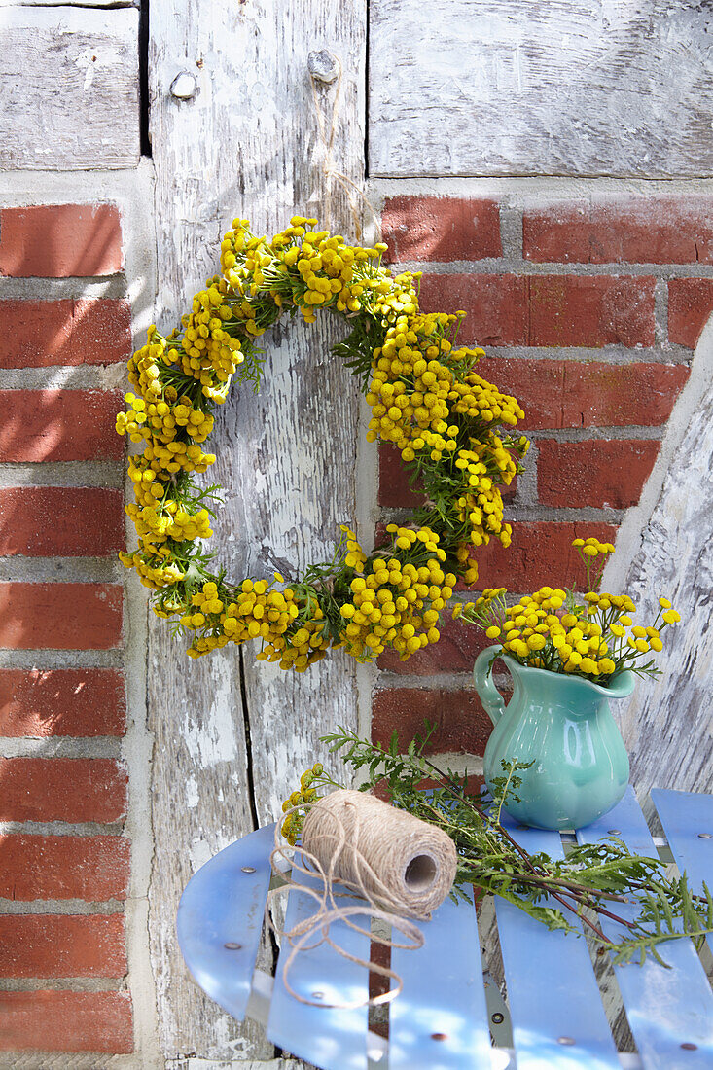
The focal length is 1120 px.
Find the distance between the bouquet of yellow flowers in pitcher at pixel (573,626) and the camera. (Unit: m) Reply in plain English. Looking through the camera, the bouquet of yellow flowers in pitcher at pixel (573,626) is about 0.744 meters away.
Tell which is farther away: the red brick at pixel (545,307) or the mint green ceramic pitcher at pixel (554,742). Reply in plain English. From the camera's viewpoint, the farther of the red brick at pixel (545,307) and the mint green ceramic pitcher at pixel (554,742) is the red brick.
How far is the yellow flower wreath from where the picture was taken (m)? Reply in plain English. The camera is separated from the yellow flower wreath by 0.780 meters.
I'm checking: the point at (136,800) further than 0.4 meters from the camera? Yes
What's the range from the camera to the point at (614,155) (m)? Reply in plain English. The point at (614,155) lies at roughly 0.839 meters from the camera.
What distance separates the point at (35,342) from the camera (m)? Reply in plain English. The z-distance from the camera to the point at (35,342) is 0.867 meters.
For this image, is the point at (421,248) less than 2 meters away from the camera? Yes
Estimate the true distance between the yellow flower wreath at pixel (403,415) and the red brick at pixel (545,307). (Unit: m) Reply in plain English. As the crow flies, the yellow flower wreath at pixel (403,415) to the red brick at pixel (545,307) is 0.160 meters.
